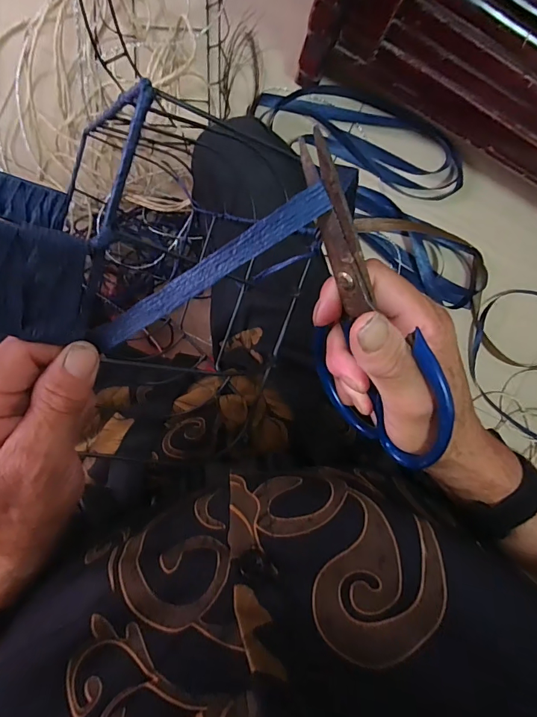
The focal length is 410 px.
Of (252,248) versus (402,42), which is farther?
(402,42)

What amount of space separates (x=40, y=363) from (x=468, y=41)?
2.335 ft

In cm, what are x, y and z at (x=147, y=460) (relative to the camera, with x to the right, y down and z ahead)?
(-9.1, 7.6, 30.7)

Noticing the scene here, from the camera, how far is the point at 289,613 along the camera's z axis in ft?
0.545

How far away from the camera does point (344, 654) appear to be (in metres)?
0.153

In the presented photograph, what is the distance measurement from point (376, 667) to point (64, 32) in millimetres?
947

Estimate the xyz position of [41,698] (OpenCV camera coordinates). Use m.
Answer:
(-0.092, 0.137, 0.166)

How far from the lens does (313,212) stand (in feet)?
0.623

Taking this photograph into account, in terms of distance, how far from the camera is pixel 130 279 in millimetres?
816

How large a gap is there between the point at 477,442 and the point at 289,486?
4.20 inches

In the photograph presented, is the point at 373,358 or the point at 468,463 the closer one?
the point at 373,358

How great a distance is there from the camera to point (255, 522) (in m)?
0.201

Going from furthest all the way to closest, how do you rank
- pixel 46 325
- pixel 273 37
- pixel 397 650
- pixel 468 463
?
pixel 273 37, pixel 468 463, pixel 46 325, pixel 397 650

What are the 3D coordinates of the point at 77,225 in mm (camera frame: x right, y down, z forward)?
(-351, -245, 757)

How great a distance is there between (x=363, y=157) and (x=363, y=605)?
2.773 feet

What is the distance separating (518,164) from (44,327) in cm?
82.1

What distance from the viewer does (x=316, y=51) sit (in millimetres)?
693

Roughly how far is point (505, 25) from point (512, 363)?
0.635 m

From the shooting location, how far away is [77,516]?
0.934 ft

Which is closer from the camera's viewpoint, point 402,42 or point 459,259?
point 402,42

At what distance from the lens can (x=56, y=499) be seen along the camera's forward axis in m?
0.198

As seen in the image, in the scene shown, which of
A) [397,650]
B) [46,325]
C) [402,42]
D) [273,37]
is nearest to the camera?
[397,650]

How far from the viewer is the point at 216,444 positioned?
0.296 m
